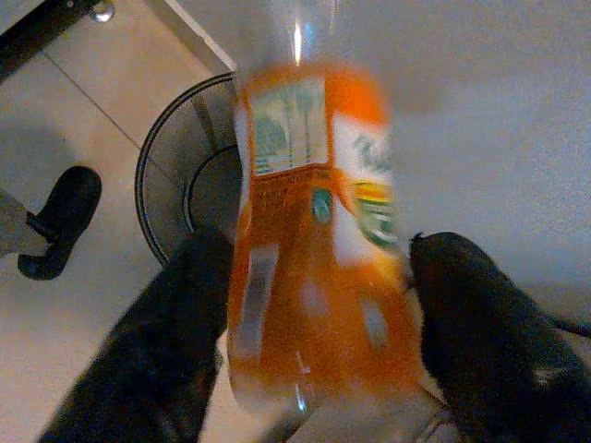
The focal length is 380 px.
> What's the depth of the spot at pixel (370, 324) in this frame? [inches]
3.6 inches from the camera.
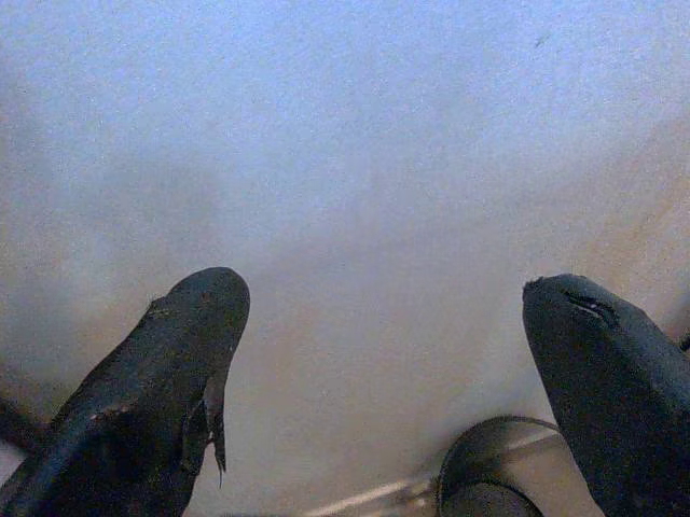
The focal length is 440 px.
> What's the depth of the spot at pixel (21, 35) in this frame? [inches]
6.9 inches from the camera.
